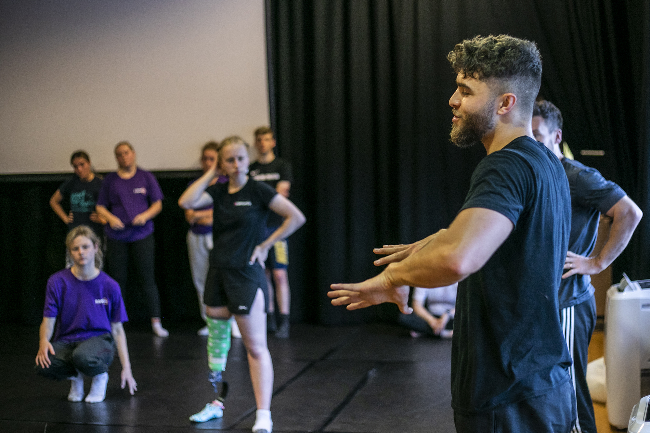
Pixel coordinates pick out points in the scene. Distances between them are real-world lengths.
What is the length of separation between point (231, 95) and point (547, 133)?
3.21m

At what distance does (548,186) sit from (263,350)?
172cm

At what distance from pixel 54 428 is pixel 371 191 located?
2.82 metres

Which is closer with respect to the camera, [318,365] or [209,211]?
[318,365]

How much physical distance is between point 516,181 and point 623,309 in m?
1.91

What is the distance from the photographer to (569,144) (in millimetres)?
3863

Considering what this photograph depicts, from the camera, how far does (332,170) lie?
4.74 m

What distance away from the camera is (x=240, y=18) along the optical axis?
4.80 metres

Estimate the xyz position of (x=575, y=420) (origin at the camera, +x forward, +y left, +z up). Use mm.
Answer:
(1296, -542, -441)

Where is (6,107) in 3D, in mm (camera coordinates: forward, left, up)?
(5211, 2779, 951)

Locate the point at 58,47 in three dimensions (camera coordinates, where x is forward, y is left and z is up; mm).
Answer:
(5055, 2250, 1425)

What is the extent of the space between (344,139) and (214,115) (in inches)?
42.7

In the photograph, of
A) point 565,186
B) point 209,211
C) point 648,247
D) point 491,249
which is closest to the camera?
point 491,249

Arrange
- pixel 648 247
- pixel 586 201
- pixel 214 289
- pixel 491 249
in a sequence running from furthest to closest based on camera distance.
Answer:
pixel 648 247 > pixel 214 289 > pixel 586 201 > pixel 491 249

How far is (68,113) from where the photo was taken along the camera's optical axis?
5.08m

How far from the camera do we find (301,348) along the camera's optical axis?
408 centimetres

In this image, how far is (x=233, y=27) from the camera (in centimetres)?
482

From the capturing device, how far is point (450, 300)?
4352 millimetres

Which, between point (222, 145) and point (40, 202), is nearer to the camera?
point (222, 145)

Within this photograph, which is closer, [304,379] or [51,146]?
[304,379]

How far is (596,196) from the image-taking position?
2.05 m

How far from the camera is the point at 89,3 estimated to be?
498 centimetres

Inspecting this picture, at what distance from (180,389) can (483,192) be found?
8.81 feet
